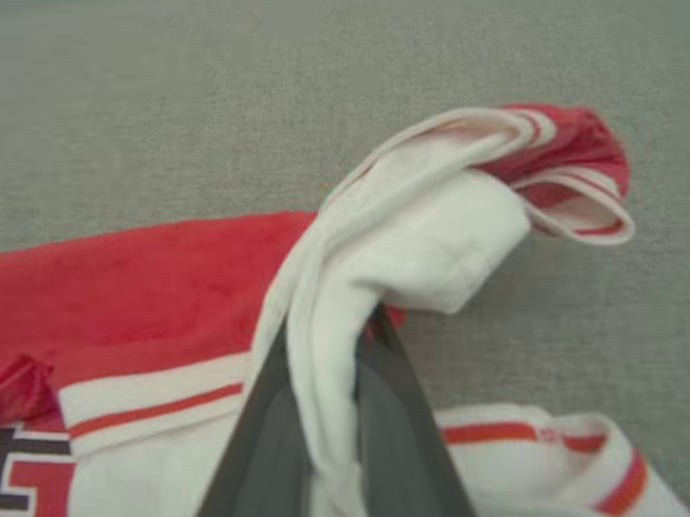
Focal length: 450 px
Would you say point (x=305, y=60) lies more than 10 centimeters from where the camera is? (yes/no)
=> Yes.
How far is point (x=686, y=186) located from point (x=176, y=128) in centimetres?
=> 21.2
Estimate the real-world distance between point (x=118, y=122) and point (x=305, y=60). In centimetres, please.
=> 10.1
